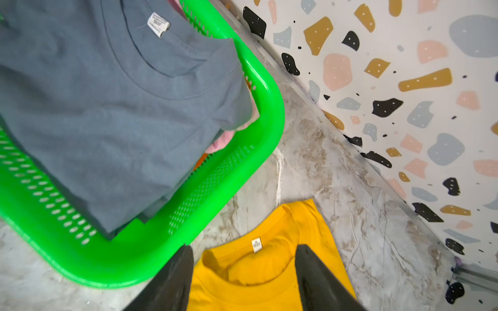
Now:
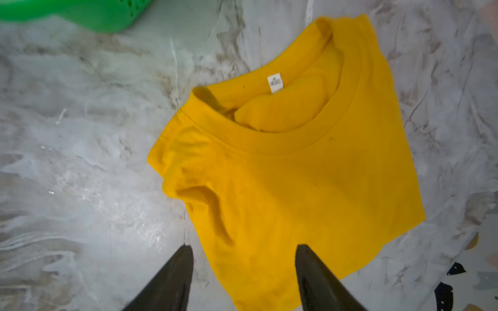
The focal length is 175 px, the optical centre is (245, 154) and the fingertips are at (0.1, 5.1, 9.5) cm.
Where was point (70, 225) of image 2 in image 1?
out of view
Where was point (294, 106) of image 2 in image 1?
[268, 264]
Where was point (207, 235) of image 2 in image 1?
out of view
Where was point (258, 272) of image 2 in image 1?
out of view
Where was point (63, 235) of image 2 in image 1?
out of view
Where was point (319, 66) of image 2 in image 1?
[285, 233]
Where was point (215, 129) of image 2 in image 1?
[214, 289]
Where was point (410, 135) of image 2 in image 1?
[353, 273]
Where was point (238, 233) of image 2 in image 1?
out of view
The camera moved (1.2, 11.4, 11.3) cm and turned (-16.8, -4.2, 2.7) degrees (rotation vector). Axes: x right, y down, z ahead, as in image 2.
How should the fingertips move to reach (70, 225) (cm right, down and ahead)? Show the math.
Same point in image 1: out of view, so can't triangulate
Depth by eye ≈ 16.8 cm
Right of the camera ≈ -16.9 cm
Down from the camera ≈ 6.4 cm
Offset = (right, down, depth) − fingertips = (-16.9, 6.4, 16.8) − (0.1, 5.1, 9.5) = (-17.0, 1.3, 7.3) cm
If I closed now, would that point be between the fingertips? no
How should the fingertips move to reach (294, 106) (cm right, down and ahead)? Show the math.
Same point in image 1: (268, 264)
Lens distortion: small, but non-square pixels can throw off triangulation
Depth by eye ≈ 17.5 cm
Right of the camera ≈ 4.9 cm
Down from the camera ≈ -4.5 cm
Offset = (right, down, depth) − fingertips = (4.9, -4.5, 17.5) − (0.1, 5.1, 9.5) = (4.8, -9.6, 8.0) cm
If I closed now, would that point be between the fingertips? no
